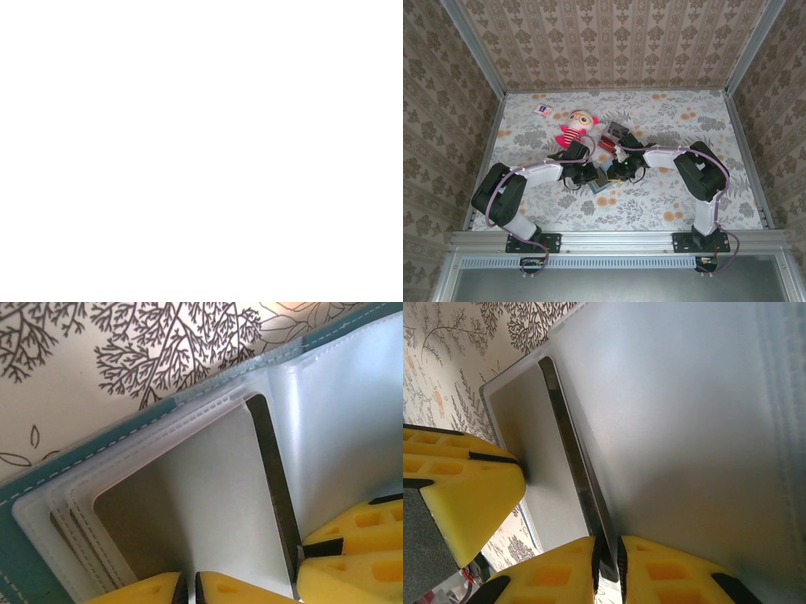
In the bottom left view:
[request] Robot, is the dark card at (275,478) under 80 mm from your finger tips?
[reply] Yes.
